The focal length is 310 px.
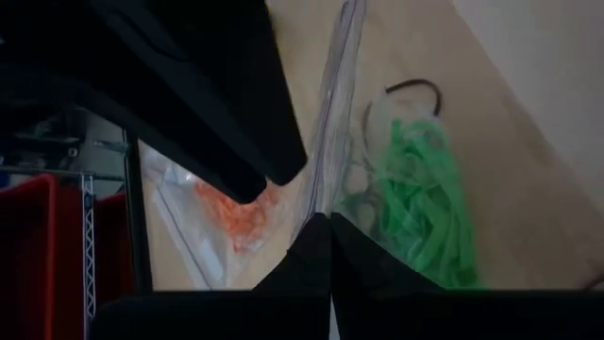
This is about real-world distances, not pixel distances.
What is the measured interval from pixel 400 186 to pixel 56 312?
3.753ft

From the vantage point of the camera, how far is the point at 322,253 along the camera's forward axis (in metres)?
0.074

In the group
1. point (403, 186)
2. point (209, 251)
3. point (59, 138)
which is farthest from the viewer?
point (59, 138)

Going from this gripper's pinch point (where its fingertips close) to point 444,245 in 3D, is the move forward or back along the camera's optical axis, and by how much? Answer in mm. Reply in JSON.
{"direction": "forward", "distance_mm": 77}

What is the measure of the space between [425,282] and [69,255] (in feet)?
4.066

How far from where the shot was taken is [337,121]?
0.821 feet

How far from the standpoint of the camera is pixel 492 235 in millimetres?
172

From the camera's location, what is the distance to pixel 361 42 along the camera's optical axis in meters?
0.244

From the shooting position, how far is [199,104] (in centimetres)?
6.6

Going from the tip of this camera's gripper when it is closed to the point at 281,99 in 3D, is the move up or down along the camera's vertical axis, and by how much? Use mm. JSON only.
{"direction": "up", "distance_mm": 37}

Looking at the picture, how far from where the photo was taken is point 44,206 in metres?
1.089

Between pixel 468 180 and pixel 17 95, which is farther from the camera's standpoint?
pixel 468 180

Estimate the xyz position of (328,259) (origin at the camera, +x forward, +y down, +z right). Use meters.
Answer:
(0.071, 0.020, 0.006)

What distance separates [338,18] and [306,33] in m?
0.036

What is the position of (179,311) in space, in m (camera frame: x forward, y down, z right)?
(0.035, 0.016, -0.014)

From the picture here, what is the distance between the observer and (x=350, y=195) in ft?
0.770

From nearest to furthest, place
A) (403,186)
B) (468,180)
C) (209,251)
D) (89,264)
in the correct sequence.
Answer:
(468,180) < (403,186) < (209,251) < (89,264)

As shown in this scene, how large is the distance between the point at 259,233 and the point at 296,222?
1.96 inches

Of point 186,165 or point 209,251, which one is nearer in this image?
point 186,165

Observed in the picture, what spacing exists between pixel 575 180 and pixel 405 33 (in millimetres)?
140

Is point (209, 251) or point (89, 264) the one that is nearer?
point (209, 251)

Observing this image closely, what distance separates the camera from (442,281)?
0.610 ft

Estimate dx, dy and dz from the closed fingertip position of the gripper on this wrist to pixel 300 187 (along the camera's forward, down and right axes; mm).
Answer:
(160, -6, -13)

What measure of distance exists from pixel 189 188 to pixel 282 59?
172 millimetres

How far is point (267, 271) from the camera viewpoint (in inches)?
11.22

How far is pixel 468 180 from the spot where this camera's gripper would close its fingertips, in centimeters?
11.6

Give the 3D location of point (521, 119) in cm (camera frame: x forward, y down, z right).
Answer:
(16.9, -3.0, 12.1)
